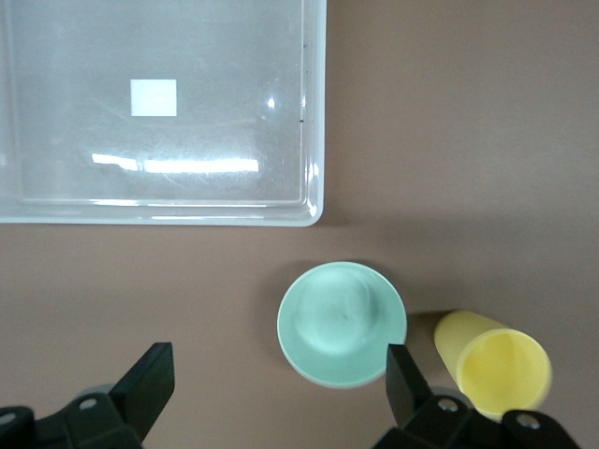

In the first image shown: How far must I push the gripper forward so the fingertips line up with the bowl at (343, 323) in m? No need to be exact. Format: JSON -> {"result_m": 0.21}
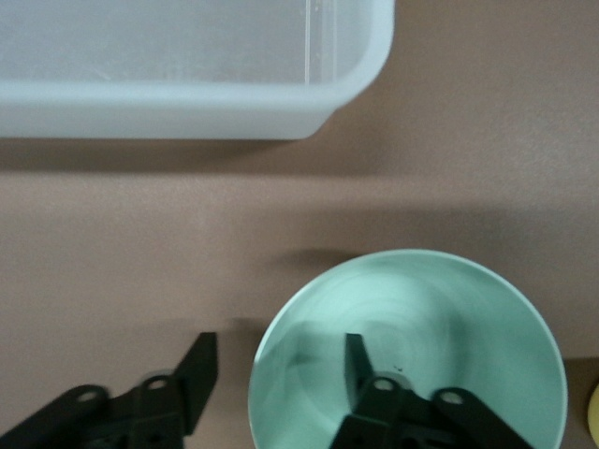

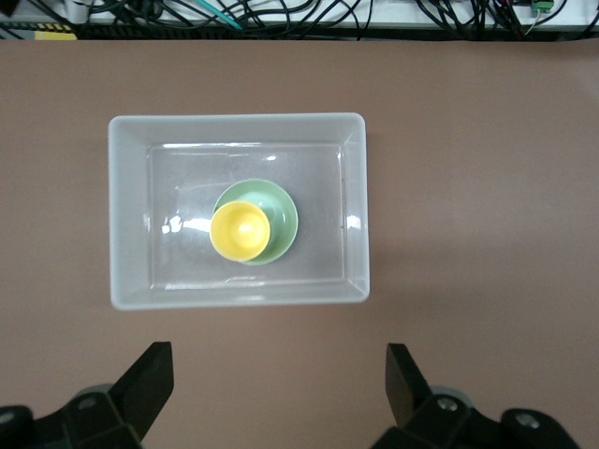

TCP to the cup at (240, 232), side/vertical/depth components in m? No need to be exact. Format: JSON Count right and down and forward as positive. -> {"right_m": -0.07, "down_m": -0.03, "forward_m": 0.32}
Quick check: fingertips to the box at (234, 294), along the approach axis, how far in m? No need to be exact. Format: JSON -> {"result_m": 0.33}
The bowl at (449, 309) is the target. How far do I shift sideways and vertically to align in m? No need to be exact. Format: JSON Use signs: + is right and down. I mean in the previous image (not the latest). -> {"right_m": 0.08, "down_m": -0.02}
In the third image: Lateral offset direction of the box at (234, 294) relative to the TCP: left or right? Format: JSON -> {"result": "left"}
